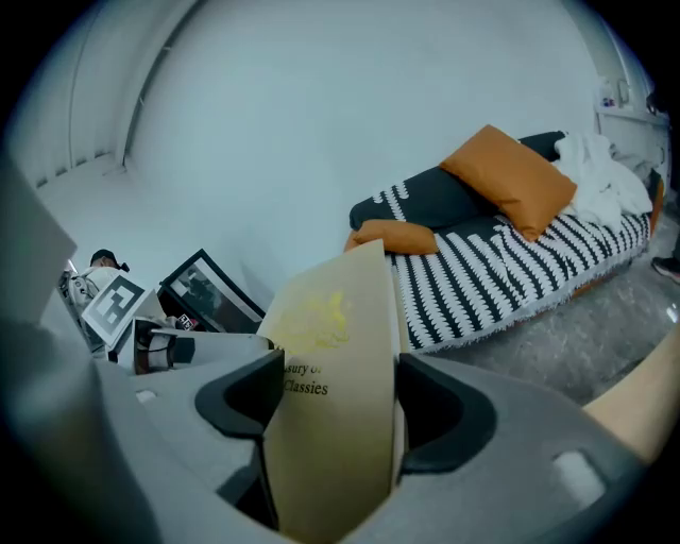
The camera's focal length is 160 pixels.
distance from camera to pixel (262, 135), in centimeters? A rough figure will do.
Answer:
about 69 centimeters
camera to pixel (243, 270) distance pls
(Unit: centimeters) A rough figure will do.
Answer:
about 139 centimeters
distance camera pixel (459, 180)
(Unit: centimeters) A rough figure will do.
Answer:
about 59 centimeters
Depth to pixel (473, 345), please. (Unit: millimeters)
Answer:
about 394 millimeters
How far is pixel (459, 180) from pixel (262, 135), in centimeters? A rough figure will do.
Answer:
about 105 centimeters
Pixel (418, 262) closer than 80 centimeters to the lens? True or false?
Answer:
true
